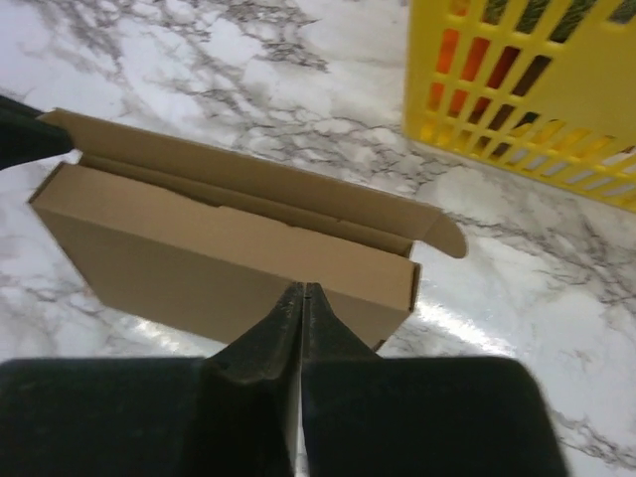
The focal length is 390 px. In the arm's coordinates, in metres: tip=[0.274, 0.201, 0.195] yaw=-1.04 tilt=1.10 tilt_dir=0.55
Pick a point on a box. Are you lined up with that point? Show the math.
Box: at (186, 234)
Going straight down, the gripper lands at: (325, 313)
Error right in the picture ≈ -0.063 m
Error up in the picture ≈ 0.033 m
Picture right, in the arm's axes = (cos(yaw), sin(yaw)) = (cos(-1.04), sin(-1.04)) = (0.506, -0.862)
Picture up, in the arm's axes = (-sin(yaw), cos(yaw)) = (0.862, 0.506)
Move = error right × picture right + error up × picture up = -0.063 × (0.506, -0.862) + 0.033 × (0.862, 0.506) = (-0.003, 0.071) m
Target = tip + move = (0.274, 0.201) + (-0.003, 0.071) = (0.271, 0.272) m
Distance to move = √((-0.003)² + 0.071²) = 0.071 m
Lined up (within 0.02 m)? 0.071 ≥ 0.02, so no
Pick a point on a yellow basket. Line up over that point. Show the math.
Yellow basket: at (533, 104)
Going straight down, the gripper lands at: (325, 313)
Error right in the picture ≈ 0.127 m
Error up in the picture ≈ 0.110 m
Picture right, in the arm's axes = (cos(yaw), sin(yaw)) = (cos(-1.04), sin(-1.04)) = (0.506, -0.862)
Picture up, in the arm's axes = (-sin(yaw), cos(yaw)) = (0.862, 0.506)
Move = error right × picture right + error up × picture up = 0.127 × (0.506, -0.862) + 0.110 × (0.862, 0.506) = (0.159, -0.054) m
Target = tip + move = (0.274, 0.201) + (0.159, -0.054) = (0.433, 0.147) m
Distance to move = √(0.159² + (-0.054)²) = 0.168 m
Lined up already (within 0.02 m)? 0.168 ≥ 0.02, so no
